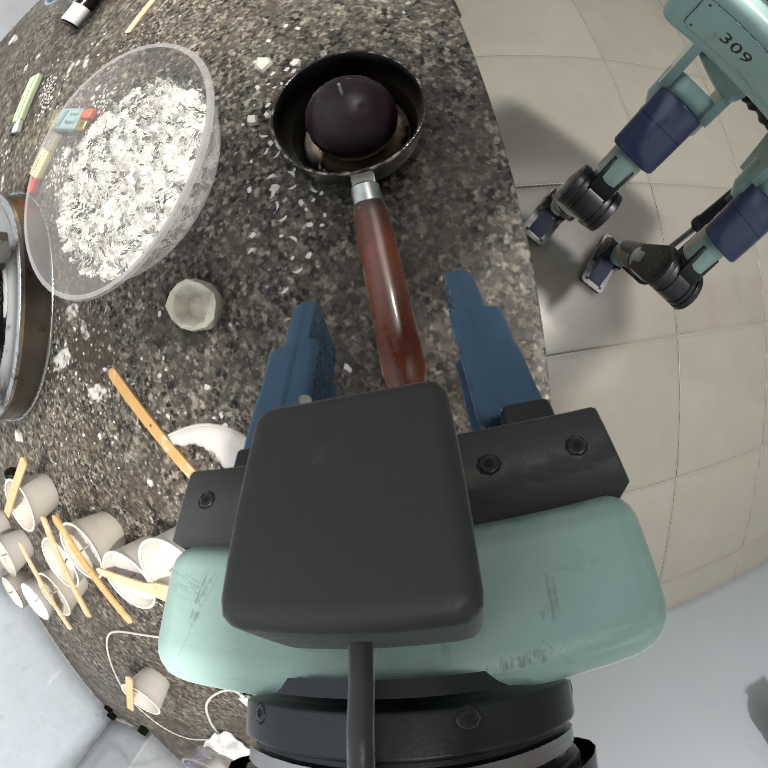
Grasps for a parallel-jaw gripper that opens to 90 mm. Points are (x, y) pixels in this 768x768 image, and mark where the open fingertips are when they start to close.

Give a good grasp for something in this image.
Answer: [[197, 346], [203, 263]]

